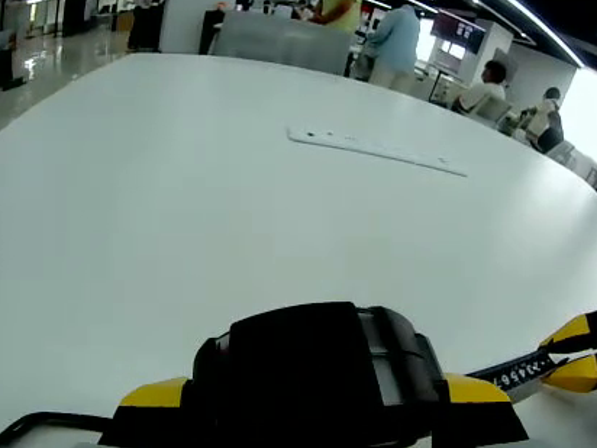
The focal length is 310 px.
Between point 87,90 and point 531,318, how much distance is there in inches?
27.48

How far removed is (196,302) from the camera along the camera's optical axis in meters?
0.17

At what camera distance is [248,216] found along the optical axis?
0.23m

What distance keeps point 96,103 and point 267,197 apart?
35.3cm

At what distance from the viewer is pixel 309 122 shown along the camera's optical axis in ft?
1.37

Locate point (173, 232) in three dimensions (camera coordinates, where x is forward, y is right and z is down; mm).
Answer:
(207, -90, 6)

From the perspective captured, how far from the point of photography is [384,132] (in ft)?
1.48

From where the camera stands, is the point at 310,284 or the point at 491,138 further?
the point at 491,138

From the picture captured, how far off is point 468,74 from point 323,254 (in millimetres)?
5703

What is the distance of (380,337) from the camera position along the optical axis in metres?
0.07

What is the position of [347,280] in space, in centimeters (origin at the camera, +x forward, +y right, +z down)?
(20.2, 3.2, 3.8)

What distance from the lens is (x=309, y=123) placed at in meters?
0.41

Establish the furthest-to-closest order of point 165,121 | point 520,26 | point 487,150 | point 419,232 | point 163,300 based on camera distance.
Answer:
point 520,26, point 487,150, point 165,121, point 419,232, point 163,300

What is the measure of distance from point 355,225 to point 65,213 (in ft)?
0.80

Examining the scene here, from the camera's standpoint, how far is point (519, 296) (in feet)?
0.71

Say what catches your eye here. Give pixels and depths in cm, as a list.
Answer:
- tape measure case (318, 392): 6.3 cm
- blade (507, 370): 14.9 cm

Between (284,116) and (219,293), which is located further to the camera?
(284,116)

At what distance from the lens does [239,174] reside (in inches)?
11.00
